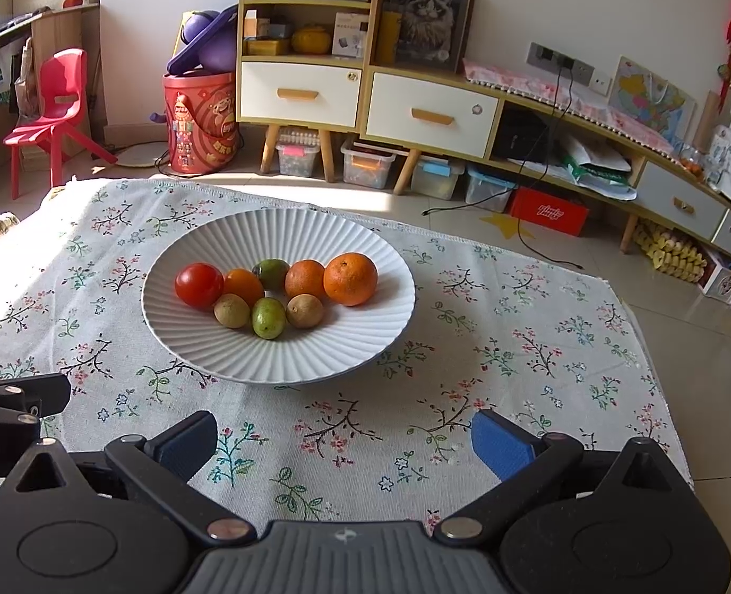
| est. distance pixel (403, 144) to the ribbed white plate located at (378, 333) | 98.6 centimeters. |
| the ribbed white plate located at (378, 333) range from camera | 27.0 centimeters. |
| farther from camera (pixel (204, 283) vs pixel (528, 468)) | Pixel (204, 283). |
| pixel (679, 326) depth from viewpoint | 104.5 centimeters. |
| spatial distance pixel (231, 130) to pixel (204, 283) | 113.6 centimeters. |
